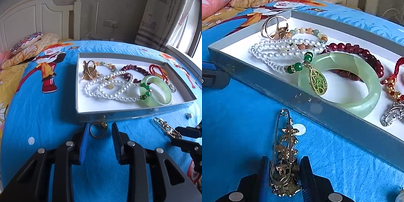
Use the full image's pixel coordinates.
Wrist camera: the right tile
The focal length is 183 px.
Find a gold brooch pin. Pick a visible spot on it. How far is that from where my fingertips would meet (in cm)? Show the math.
Where the fingertips would meet: at (285, 168), depth ≈ 12.9 cm
Gold brooch pin: at (285, 153), depth ≈ 12.9 cm
Forward = object depth - fingertip depth = 12.9 - 12.9 = 0.0 cm
Right of the fingertips ≈ 0.1 cm
Down from the fingertips ≈ -1.1 cm
Total distance = √(forward² + right² + down²) = √(0.0² + 0.1² + (-1.1)²) = 1.1 cm
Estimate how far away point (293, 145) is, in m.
0.14
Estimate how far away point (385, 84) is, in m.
0.18
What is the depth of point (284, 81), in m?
0.15
